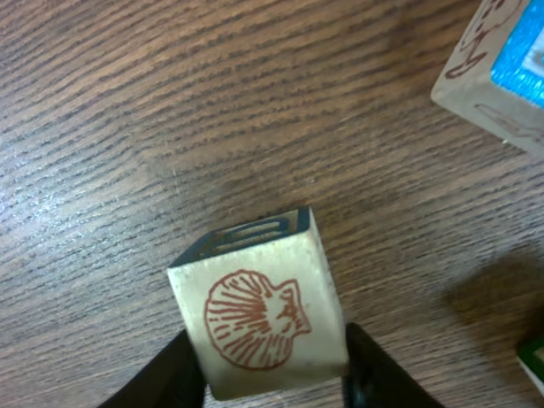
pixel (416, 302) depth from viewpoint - 10 centimeters.
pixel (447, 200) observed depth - 9 centimeters.
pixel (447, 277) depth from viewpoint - 10 centimeters.
